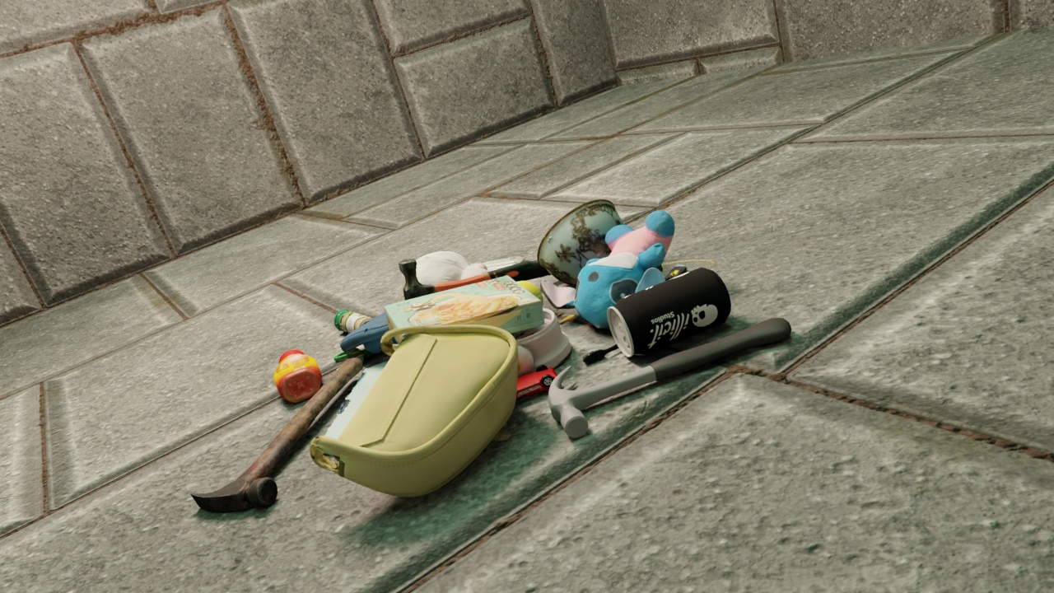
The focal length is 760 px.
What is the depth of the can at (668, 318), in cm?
99.1
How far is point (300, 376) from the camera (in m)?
1.204
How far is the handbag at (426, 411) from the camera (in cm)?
87.8
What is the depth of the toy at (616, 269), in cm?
112.4
